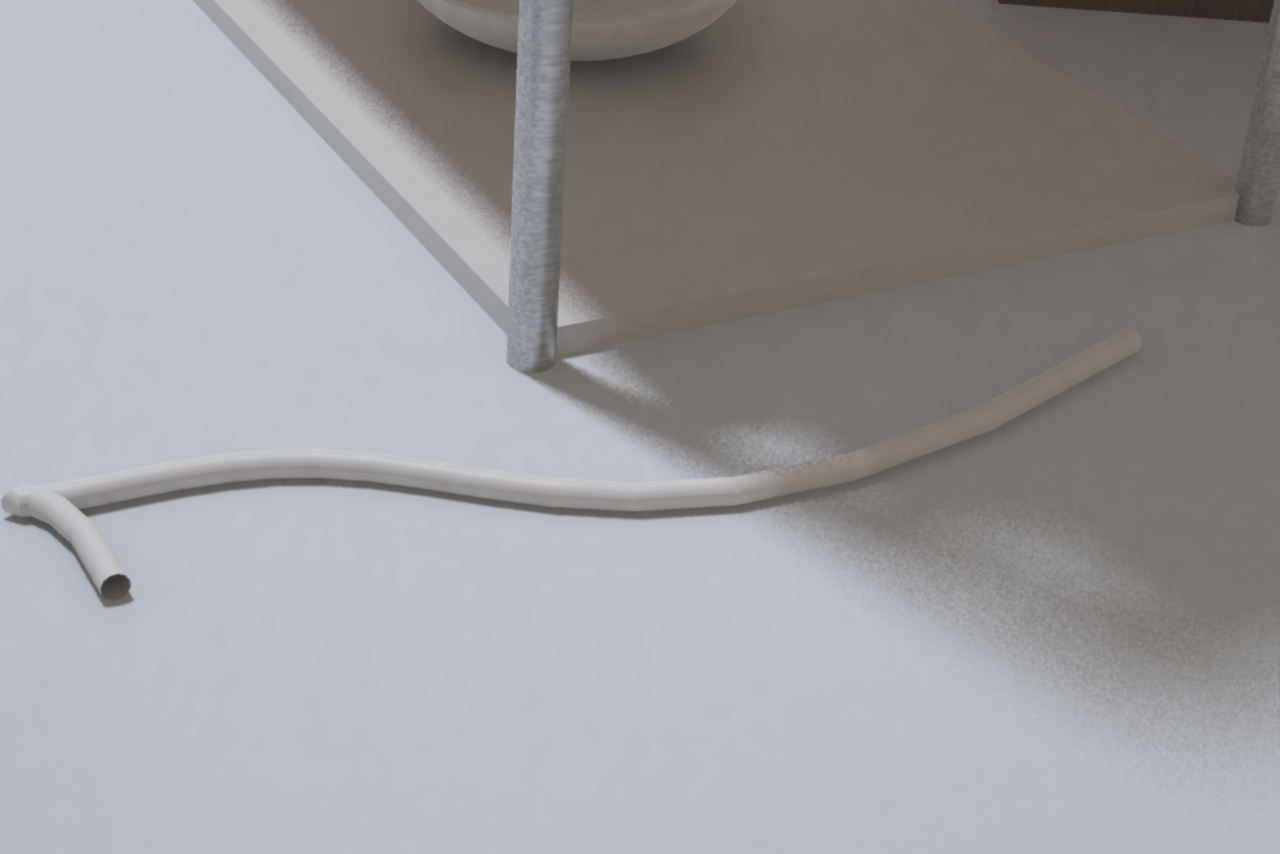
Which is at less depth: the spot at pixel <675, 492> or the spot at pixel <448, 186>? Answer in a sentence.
The closer one is the spot at pixel <675, 492>.
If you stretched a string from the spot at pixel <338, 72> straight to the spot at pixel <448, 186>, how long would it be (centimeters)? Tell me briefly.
~8.3 cm
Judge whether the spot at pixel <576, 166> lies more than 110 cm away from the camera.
no
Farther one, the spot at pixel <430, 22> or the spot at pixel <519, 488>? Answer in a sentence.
That would be the spot at pixel <430, 22>.
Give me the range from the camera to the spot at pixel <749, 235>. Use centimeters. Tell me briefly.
Around 60.6 cm.
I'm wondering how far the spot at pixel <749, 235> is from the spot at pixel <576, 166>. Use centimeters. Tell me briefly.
Straight line: 5.9 cm.
